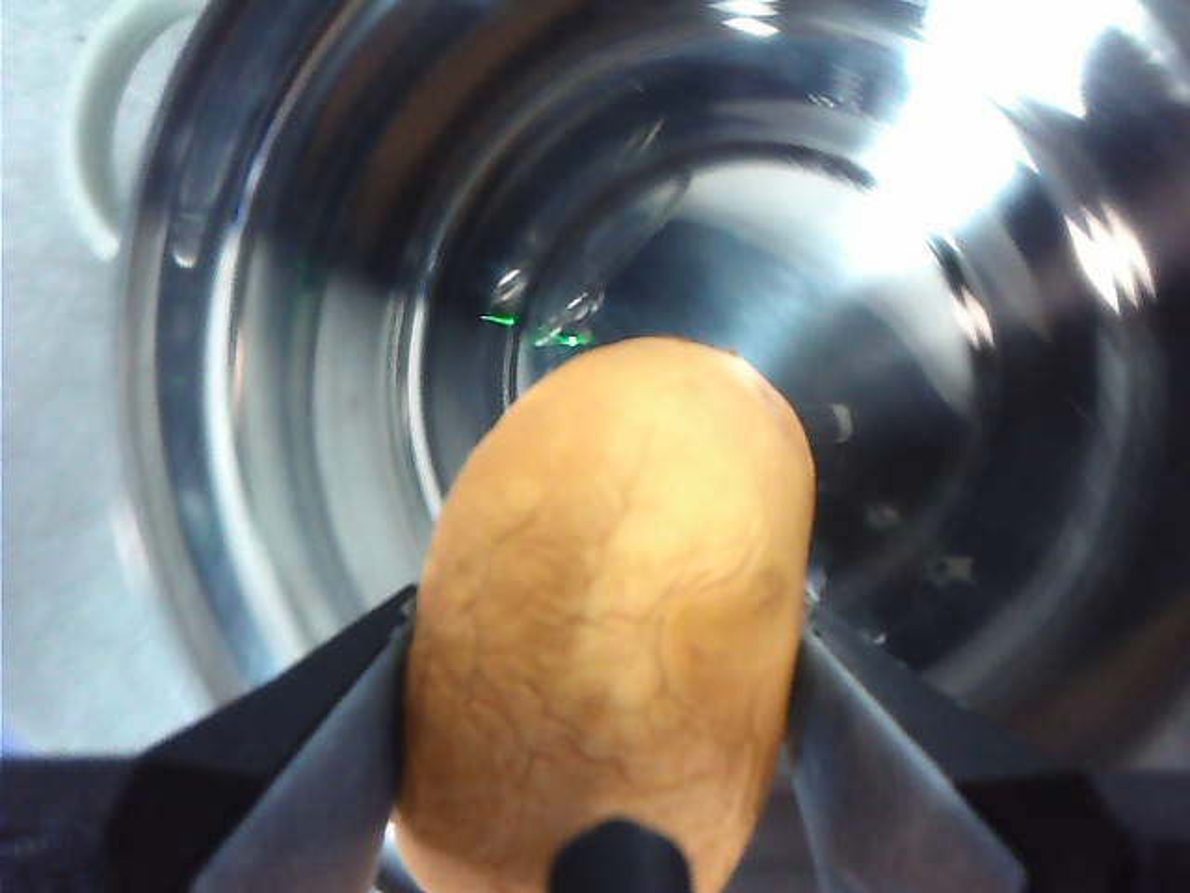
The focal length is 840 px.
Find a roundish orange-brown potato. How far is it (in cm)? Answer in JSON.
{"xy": [601, 674], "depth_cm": 9.0}
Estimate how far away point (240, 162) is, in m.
0.19
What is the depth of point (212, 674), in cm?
17.4
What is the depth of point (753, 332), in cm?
23.7
